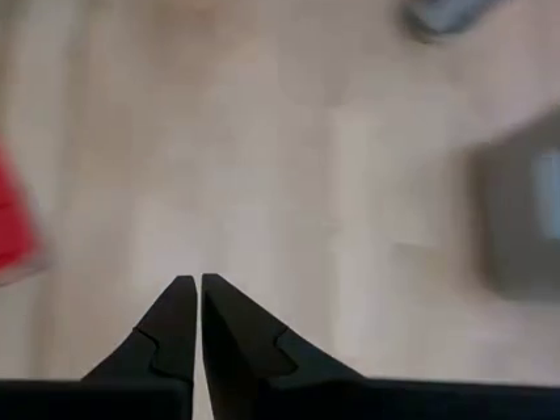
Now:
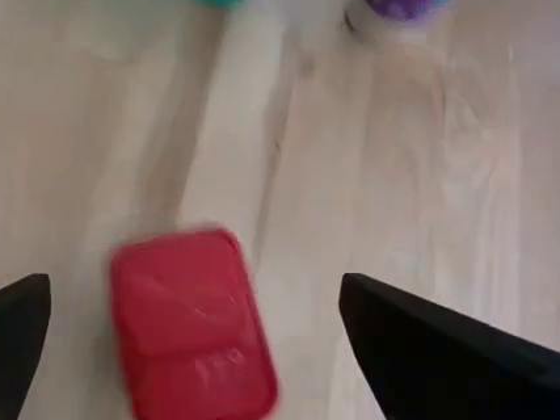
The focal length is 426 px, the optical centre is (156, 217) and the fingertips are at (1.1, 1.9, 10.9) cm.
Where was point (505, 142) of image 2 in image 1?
[263, 51]
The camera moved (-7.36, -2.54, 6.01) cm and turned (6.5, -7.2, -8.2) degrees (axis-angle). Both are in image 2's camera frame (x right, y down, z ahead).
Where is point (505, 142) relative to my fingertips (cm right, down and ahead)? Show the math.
Same point in image 1: (263, 51)
Lens distortion: small
Corrected for the turn = (263, 51) rotated by (-6.5, 7.2, 8.2) degrees = (337, 119)
Disparity in x = 337 − 505 = -168 px
Pixels from centre = 337 − 156 = 181 px
Depth = (focal length × move right − pixels from centre × move ahead) / disparity = (426 × (-7.36) − 181 × 6.01) / (-168) = (-3135.36 − 1087.81) / (-168) = -4223.17 / (-168) = 25.1 cm
Right of the camera ≈ 20.8 cm
Down from the camera ≈ -4.5 cm
From the fingertips = (right, down, depth) − fingertips = (20.8, -4.5, 25.1) − (1.1, 1.9, 10.9) = (19.7, -6.4, 14.2) cm
If I closed now, would that point be between the fingertips? no
